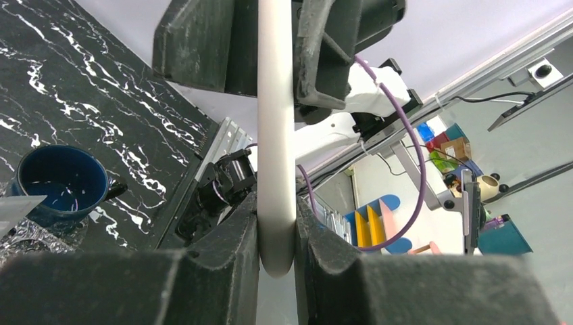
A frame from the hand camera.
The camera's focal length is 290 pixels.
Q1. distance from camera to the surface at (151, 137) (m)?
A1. Roughly 0.571 metres.

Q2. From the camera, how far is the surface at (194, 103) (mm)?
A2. Its depth is about 765 millimetres.

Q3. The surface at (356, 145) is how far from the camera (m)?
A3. Roughly 0.767 metres.

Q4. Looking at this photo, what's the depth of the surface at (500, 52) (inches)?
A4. The surface at (500, 52) sits about 25.3 inches away.

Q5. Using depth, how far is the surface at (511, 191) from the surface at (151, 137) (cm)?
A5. 273.3 centimetres

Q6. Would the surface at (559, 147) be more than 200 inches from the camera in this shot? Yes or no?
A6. no

